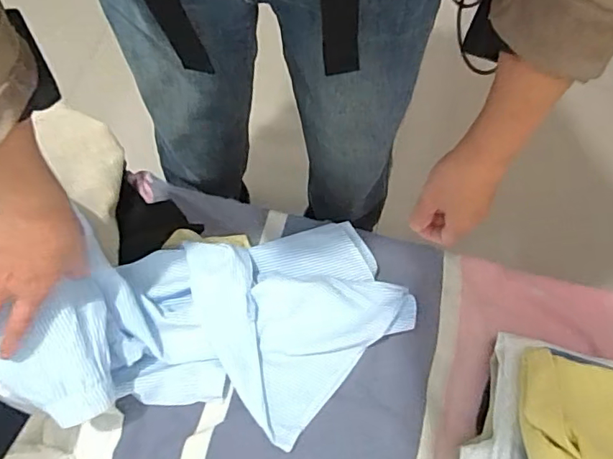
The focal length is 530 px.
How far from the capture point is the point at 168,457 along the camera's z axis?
583mm

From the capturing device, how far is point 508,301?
63.5 centimetres

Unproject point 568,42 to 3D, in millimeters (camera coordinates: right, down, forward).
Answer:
(165, -117, 320)

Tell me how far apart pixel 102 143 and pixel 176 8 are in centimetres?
28.7

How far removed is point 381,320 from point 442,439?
0.15 m

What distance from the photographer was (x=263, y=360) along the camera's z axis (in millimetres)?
598

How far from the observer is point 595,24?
307mm

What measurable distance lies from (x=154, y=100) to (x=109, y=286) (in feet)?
0.88

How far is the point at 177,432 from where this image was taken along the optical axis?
59.1 centimetres

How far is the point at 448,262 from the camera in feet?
2.19

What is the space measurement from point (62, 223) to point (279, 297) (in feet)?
0.81

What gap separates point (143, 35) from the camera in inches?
23.53

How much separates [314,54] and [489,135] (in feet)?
0.85

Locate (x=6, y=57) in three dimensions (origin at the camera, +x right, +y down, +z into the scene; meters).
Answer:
(-0.183, -0.105, 0.356)

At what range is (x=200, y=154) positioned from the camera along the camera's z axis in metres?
0.78

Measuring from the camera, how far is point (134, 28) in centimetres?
59.6

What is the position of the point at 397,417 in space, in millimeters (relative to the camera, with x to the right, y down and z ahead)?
(106, 215, 580)
